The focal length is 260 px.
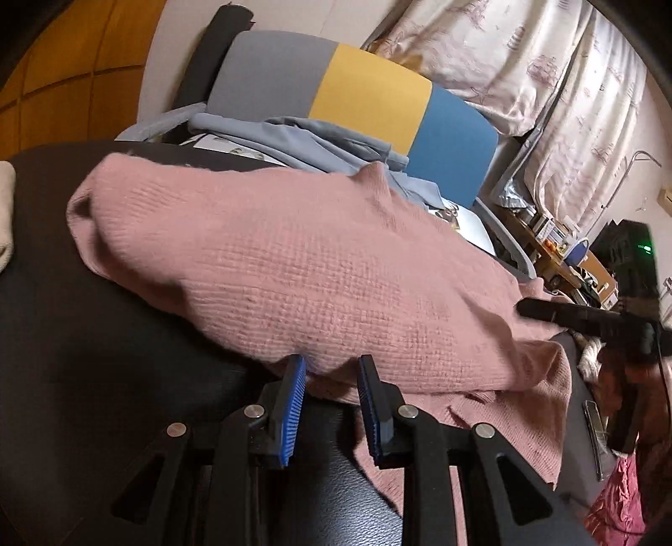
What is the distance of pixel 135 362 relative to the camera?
0.112 meters

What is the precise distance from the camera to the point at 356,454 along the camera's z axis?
123mm

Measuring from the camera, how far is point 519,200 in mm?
1056

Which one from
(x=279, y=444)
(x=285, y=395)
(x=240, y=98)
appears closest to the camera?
(x=279, y=444)

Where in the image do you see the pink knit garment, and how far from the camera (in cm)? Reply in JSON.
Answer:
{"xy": [319, 269], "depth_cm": 13.1}

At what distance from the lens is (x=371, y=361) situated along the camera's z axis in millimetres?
110

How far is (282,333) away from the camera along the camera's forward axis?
0.386ft

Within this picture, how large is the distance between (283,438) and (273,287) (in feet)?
0.230

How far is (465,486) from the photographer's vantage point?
5.3 cm

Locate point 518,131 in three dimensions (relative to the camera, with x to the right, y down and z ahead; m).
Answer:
(0.882, -0.759, 0.799)

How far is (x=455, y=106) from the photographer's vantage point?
28.80 inches

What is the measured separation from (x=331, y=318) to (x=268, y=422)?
6.0 cm

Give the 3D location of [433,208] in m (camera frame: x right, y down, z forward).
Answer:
(0.323, -0.265, 0.743)

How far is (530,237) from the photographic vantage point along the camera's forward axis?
1007mm

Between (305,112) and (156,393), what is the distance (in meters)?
0.896

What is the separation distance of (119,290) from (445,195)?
106.1 centimetres

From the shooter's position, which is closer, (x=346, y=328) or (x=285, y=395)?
(x=285, y=395)
